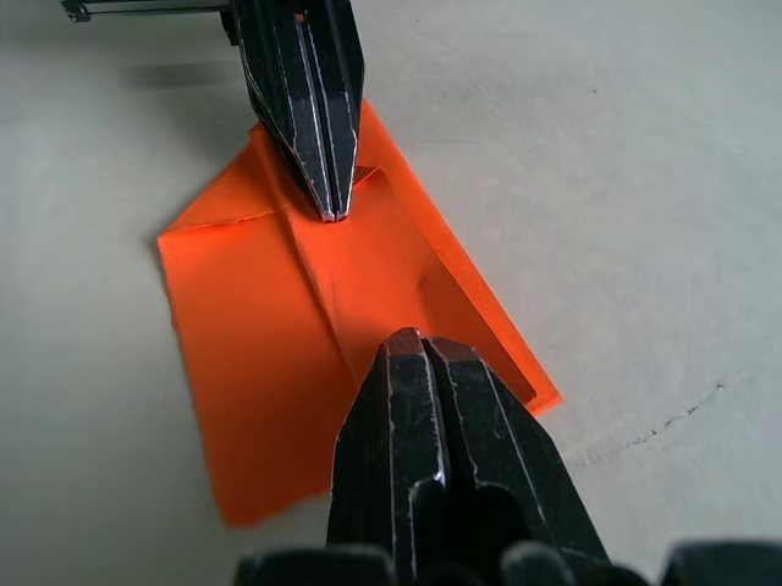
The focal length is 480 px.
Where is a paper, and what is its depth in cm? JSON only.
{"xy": [286, 299], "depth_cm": 11.0}
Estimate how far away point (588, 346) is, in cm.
11.1
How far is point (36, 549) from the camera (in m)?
0.079
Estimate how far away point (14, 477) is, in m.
0.085
